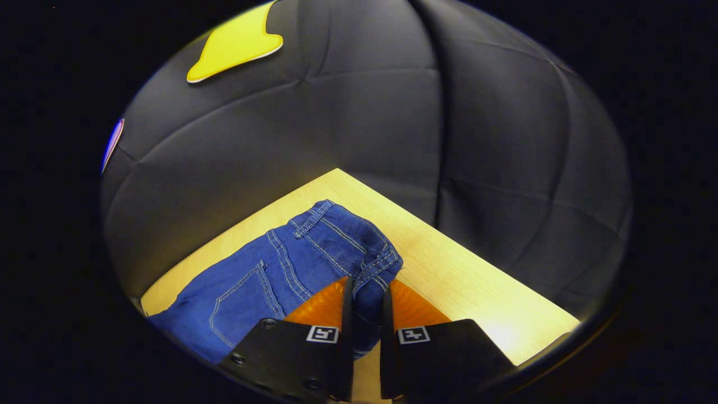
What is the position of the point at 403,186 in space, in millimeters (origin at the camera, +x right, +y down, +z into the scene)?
(106, -57, 429)

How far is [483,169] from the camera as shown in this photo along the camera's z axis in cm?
31.6

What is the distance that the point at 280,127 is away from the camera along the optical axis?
10.06 inches

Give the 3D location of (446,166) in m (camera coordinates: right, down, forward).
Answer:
(0.206, -0.108, 0.388)

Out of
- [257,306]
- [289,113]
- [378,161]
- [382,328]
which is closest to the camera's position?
[382,328]

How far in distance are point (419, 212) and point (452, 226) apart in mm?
104

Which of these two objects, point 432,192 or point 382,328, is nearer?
point 382,328

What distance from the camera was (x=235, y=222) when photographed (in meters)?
0.301

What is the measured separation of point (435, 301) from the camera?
12.9 centimetres

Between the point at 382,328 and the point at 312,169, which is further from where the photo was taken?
the point at 312,169

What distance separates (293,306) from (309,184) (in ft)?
0.861

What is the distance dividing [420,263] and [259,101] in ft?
1.111

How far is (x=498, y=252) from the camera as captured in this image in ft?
1.134

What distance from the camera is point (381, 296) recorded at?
0.388ft

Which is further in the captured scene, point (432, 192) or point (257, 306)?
point (432, 192)

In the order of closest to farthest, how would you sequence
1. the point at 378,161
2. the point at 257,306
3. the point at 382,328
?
the point at 382,328 < the point at 257,306 < the point at 378,161

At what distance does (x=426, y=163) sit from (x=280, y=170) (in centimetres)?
32.4

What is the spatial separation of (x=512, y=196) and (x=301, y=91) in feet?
1.541

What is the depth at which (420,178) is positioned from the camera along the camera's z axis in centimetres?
42.1

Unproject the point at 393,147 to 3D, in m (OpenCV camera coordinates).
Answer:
(0.072, -0.146, 0.370)

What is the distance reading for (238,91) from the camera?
17.3 cm

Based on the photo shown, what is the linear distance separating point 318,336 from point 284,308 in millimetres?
91

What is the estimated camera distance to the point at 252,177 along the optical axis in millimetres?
279
